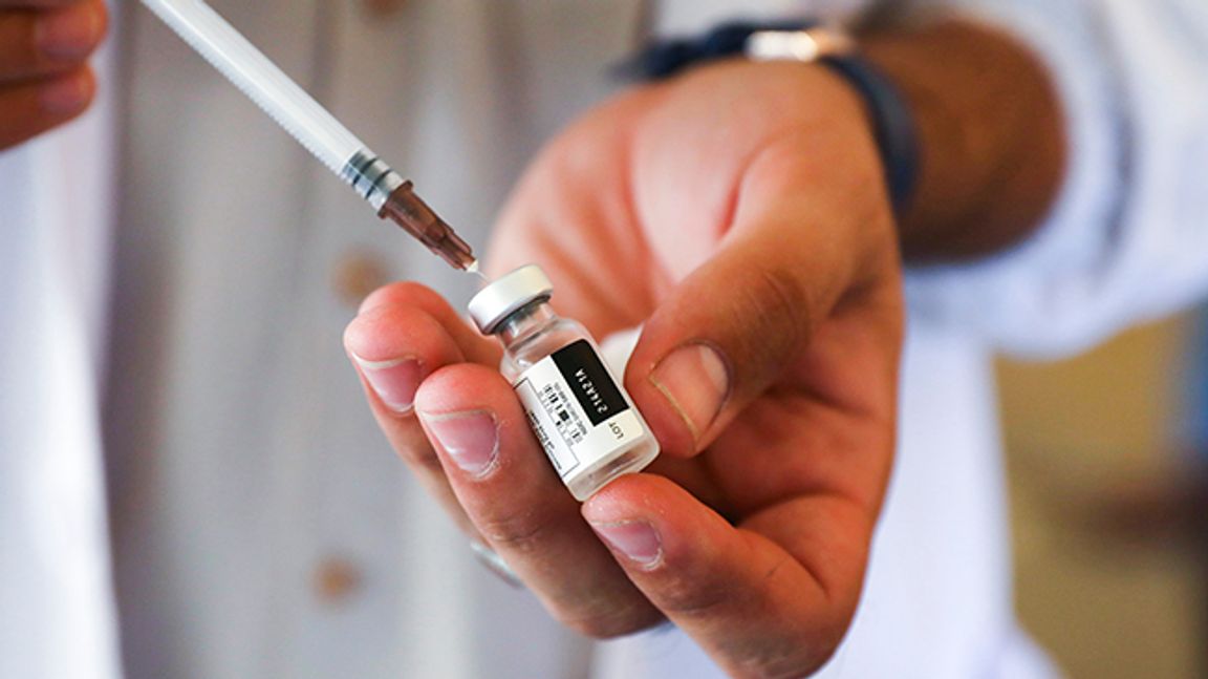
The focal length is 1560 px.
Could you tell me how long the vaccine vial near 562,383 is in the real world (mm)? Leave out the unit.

36

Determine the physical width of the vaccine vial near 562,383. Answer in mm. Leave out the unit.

14

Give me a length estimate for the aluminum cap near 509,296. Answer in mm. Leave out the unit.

13

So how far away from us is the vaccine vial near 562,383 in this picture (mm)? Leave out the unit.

242

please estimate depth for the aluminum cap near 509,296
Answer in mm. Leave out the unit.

247

